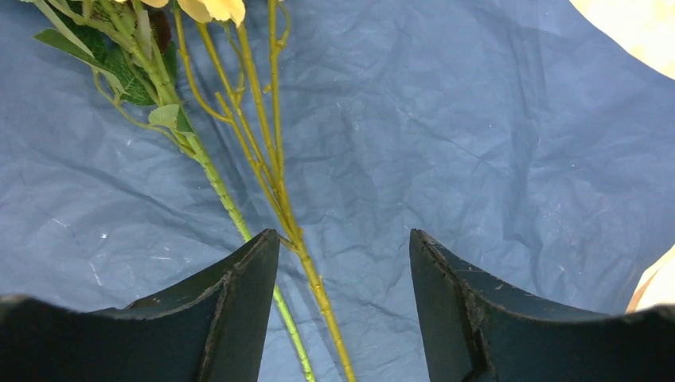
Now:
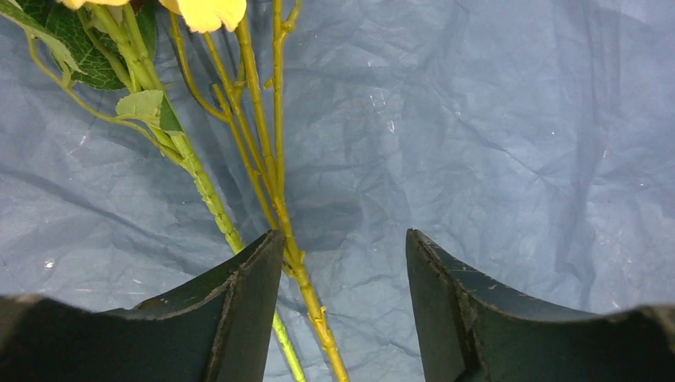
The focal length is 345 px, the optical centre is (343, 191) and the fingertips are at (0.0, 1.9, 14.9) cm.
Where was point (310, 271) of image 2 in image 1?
[306, 244]
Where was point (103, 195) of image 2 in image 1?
[142, 182]
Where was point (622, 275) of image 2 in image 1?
[565, 243]
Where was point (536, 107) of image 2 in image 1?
[474, 106]
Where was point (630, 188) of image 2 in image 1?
[563, 168]
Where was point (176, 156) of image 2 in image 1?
[190, 151]
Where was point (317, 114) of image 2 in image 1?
[297, 118]
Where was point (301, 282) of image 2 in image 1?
[301, 254]
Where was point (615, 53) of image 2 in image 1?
[538, 61]
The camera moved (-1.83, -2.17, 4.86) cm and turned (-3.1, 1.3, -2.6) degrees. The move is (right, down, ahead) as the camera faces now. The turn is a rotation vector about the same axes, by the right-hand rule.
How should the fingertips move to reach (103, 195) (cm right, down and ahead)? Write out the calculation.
In image 1: (142, 182)
Lens distortion: small
Without the rotation = (142, 182) rotated by (3.1, -1.3, 2.6) degrees = (132, 154)
Shift in y = 154 - 195 = -41 px
Pixels from centre = 154 - 191 = -37 px
Depth = (focal length · move down - pixels from centre · move ahead) / shift = (345 · (-2.17) - (-37) · 4.86) / (-41) = (-748.65 - (-179.82)) / (-41) = -568.83 / (-41) = 13.9 cm
Right of the camera = (x - centre x) · depth / focal length = (103 - 343) · 13.9 / 345 = -9.7 cm
Down from the camera = (y - centre y) · depth / focal length = (195 - 191) · 13.9 / 345 = 0.2 cm
Offset = (right, down, depth) - fingertips = (-9.7, 0.2, 13.9) - (0.0, 1.9, 14.9) = (-9.7, -1.7, -1.0) cm
Is that point where the fingertips would close? no
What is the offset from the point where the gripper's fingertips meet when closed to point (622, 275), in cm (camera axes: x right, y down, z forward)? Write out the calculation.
In image 1: (565, 243)
Lens distortion: small
Without the rotation = (565, 243) rotated by (3.1, -1.3, 2.6) degrees = (550, 233)
Shift in x = 550 - 622 = -72 px
Pixels from centre = 550 - 343 = 207 px
Depth = (focal length · move right - pixels from centre · move ahead) / shift = (345 · (-1.83) - 207 · 4.86) / (-72) = (-631.35 - 1006.02) / (-72) = -1637.37 / (-72) = 22.7 cm
Right of the camera ≈ 18.6 cm
Down from the camera ≈ 5.7 cm
Offset = (right, down, depth) - fingertips = (18.6, 5.7, 22.7) - (0.0, 1.9, 14.9) = (18.6, 3.8, 7.8) cm
Is that point where the fingertips would close? no
